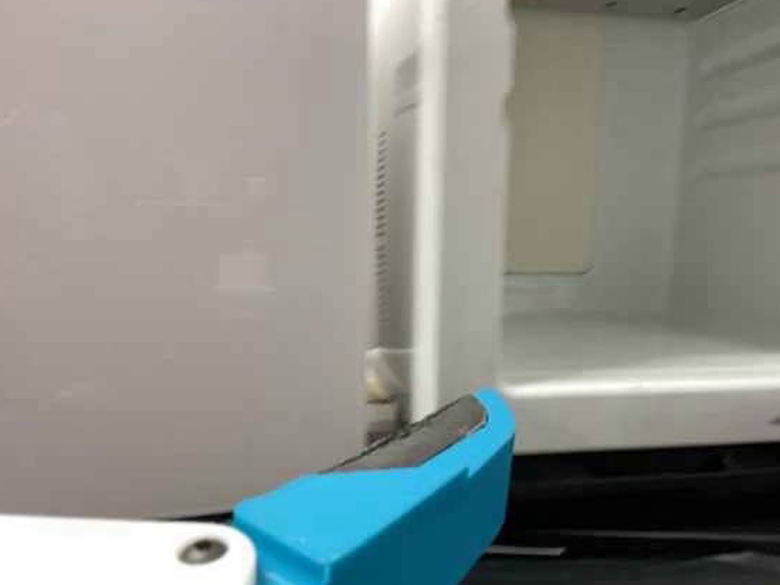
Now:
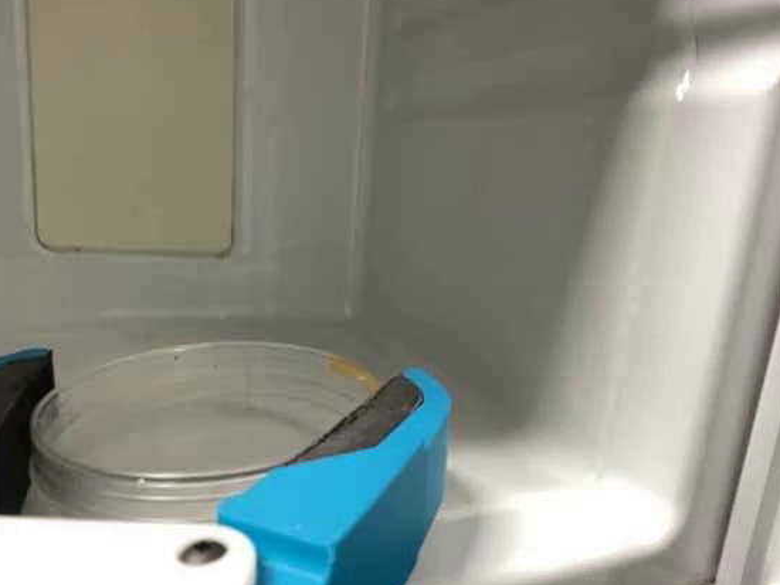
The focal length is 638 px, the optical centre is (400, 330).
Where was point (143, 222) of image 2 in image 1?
[541, 254]
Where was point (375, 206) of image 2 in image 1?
[682, 236]
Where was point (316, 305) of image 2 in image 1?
[639, 304]
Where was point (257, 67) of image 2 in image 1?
[609, 157]
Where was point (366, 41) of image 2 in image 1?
[676, 134]
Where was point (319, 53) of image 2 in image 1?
[646, 144]
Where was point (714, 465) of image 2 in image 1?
out of view
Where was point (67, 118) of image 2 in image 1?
[508, 198]
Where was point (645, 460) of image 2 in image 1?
out of view
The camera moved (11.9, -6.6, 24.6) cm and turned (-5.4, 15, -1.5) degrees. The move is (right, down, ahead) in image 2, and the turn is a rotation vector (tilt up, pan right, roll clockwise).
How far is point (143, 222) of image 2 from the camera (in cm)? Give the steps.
In image 1: (541, 254)
Lens distortion: small
Corrected for the turn = (541, 254) rotated by (5.4, -15, 1.5) degrees = (375, 196)
Disparity in x = 375 - 143 = 232 px
Pixels from centre = 375 - 400 = -25 px
Depth = (focal length * move right - pixels from centre * move ahead) / disparity = (638 * 11.9 - (-25) * 24.6) / 232 = (7592.2 - (-615)) / 232 = 8207.2 / 232 = 35.4 cm
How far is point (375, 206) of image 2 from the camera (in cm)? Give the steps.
In image 1: (682, 236)
Lens distortion: small
Corrected for the turn = (682, 236) rotated by (5.4, -15, 1.5) degrees = (505, 188)
Disparity in x = 505 - 375 = 130 px
Pixels from centre = 505 - 400 = 105 px
Depth = (focal length * move right - pixels from centre * move ahead) / disparity = (638 * 11.9 - 105 * 24.6) / 130 = (7592.2 - 2583) / 130 = 5009.2 / 130 = 38.5 cm
